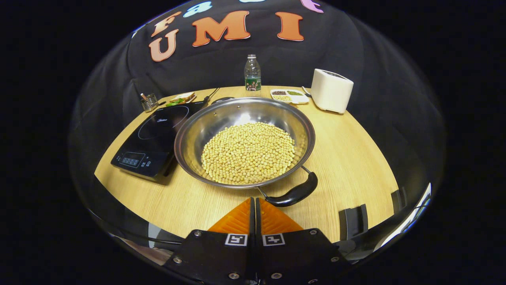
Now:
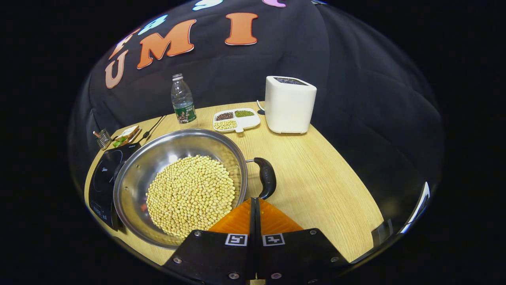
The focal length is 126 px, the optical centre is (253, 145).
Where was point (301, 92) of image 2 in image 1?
[342, 84]
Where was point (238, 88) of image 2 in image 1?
[287, 75]
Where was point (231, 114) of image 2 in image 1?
[284, 92]
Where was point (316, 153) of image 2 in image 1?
[349, 128]
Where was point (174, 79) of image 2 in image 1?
[248, 57]
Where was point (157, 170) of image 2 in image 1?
[229, 120]
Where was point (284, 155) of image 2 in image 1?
[328, 124]
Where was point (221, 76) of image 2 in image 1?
[274, 63]
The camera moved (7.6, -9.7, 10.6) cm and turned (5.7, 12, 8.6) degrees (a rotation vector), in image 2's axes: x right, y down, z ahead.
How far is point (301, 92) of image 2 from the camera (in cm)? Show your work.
In image 1: (342, 84)
Lens distortion: too large to triangulate
Depth ~ 27.2 cm
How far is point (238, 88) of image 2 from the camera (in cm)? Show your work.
In image 1: (287, 75)
Lens distortion: too large to triangulate
Depth ~ 61.9 cm
